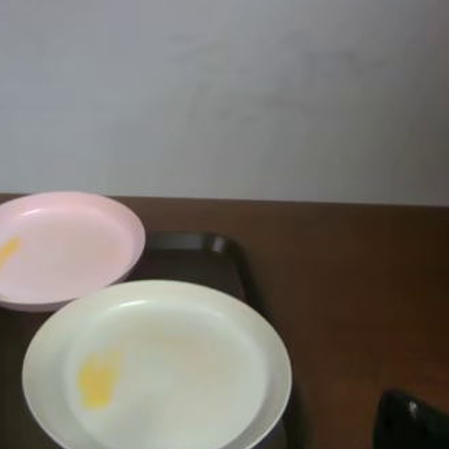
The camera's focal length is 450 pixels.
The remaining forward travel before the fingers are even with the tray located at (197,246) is 38.3 cm.
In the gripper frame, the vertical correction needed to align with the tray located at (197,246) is 13.7 cm down.
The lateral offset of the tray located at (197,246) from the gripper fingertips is 3.9 cm to the right.
